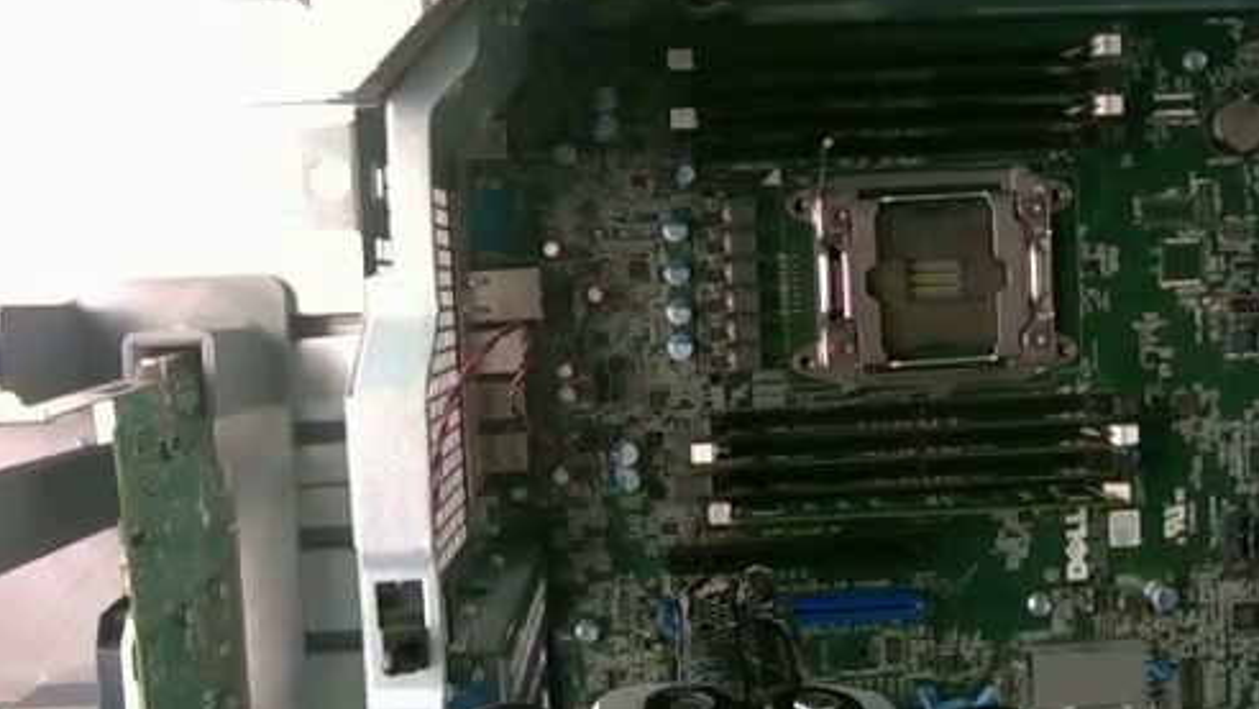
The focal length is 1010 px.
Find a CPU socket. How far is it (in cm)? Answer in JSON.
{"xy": [932, 259], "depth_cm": 35.9}
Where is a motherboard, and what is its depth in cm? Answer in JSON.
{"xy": [914, 326], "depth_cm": 35.9}
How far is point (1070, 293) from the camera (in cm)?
36.3
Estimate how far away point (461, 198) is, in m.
0.334
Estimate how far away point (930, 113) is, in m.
0.357
